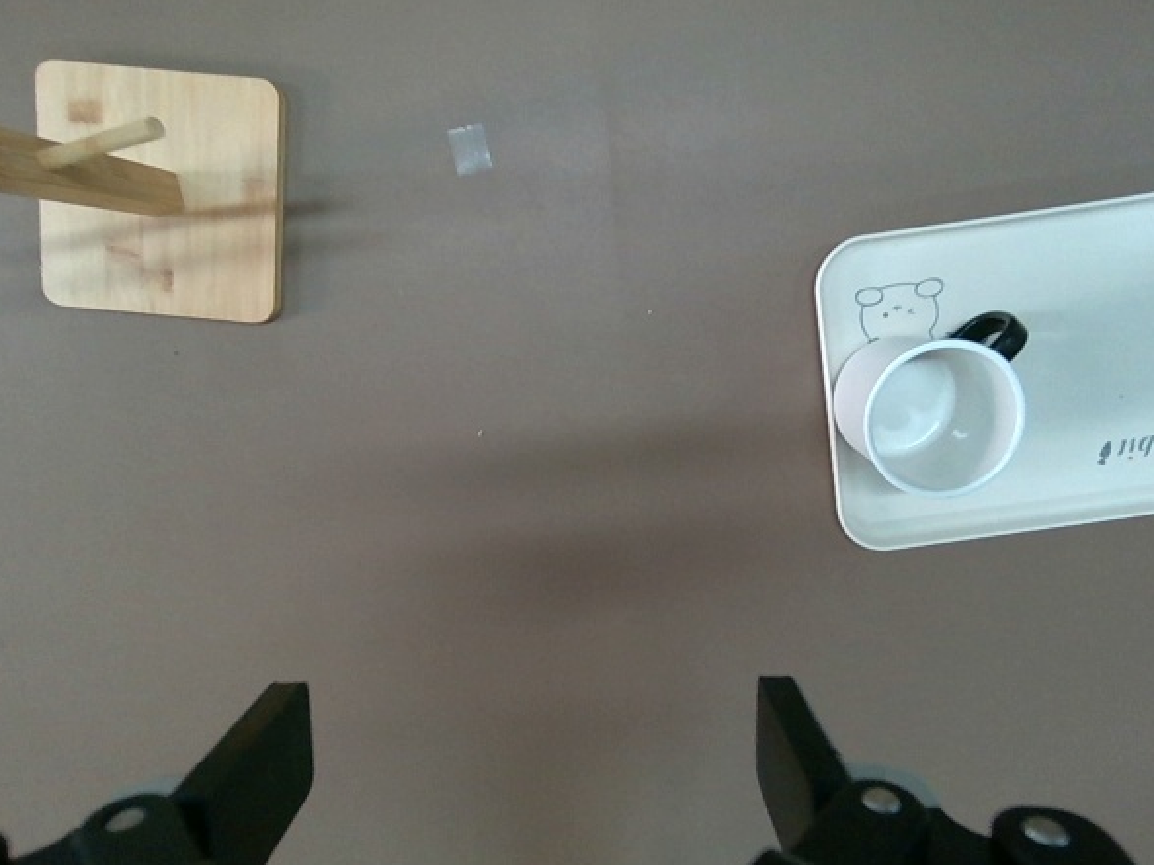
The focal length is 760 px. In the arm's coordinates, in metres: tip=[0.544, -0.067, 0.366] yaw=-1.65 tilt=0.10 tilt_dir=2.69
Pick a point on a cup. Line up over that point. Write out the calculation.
Cup: pixel (934, 411)
Spot straight below the gripper: (589, 405)
Offset right in the picture ≈ 0.241 m
Offset up in the picture ≈ -0.008 m
Picture right, in the arm's axes = (cos(yaw), sin(yaw)) = (cos(-1.65), sin(-1.65)) = (-0.079, -0.997)
Picture up, in the arm's axes = (-sin(yaw), cos(yaw)) = (0.997, -0.079)
Move = offset right · picture right + offset up · picture up = 0.241 · (-0.079, -0.997) + (-0.008) · (0.997, -0.079) = (-0.027, -0.240) m
Goal = tip + move = (0.544, -0.067) + (-0.027, -0.240) = (0.517, -0.307) m
Length of the move = √((-0.027)² + (-0.240)²) = 0.242 m
Lined up to begin with (within 0.02 m)? 0.242 ≥ 0.02, so no
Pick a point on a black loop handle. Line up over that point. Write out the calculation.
Black loop handle: pixel (994, 329)
Spot straight below the gripper: (589, 405)
Offset right in the picture ≈ 0.269 m
Offset up in the picture ≈ 0.049 m
Picture right, in the arm's axes = (cos(yaw), sin(yaw)) = (cos(-1.65), sin(-1.65)) = (-0.079, -0.997)
Picture up, in the arm's axes = (-sin(yaw), cos(yaw)) = (0.997, -0.079)
Move = offset right · picture right + offset up · picture up = 0.269 · (-0.079, -0.997) + 0.049 · (0.997, -0.079) = (0.028, -0.272) m
Goal = tip + move = (0.544, -0.067) + (0.028, -0.272) = (0.572, -0.339) m
Length of the move = √(0.028² + (-0.272)²) = 0.273 m
Lined up to begin with (within 0.02 m)? 0.273 ≥ 0.02, so no
